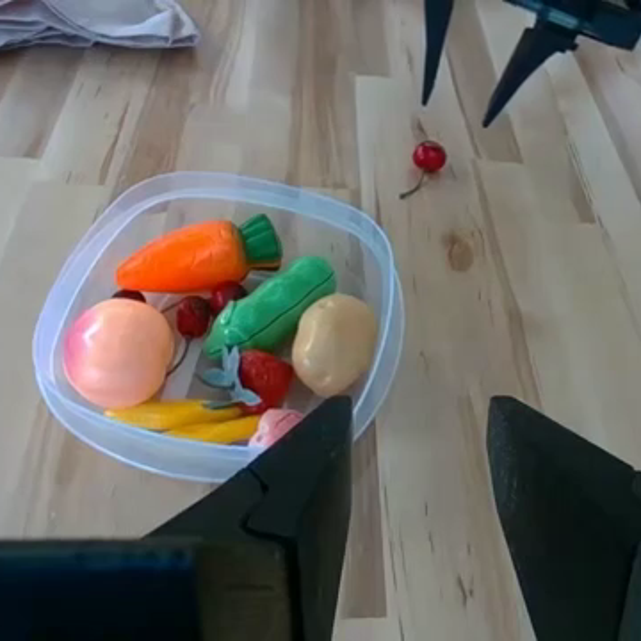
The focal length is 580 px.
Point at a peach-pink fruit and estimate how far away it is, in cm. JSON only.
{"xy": [118, 349], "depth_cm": 27.8}
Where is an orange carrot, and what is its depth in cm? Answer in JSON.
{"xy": [184, 255], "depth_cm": 31.8}
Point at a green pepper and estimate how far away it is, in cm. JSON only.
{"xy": [271, 305], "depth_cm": 31.6}
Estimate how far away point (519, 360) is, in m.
0.356
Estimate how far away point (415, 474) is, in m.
0.305
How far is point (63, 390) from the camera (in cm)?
30.0
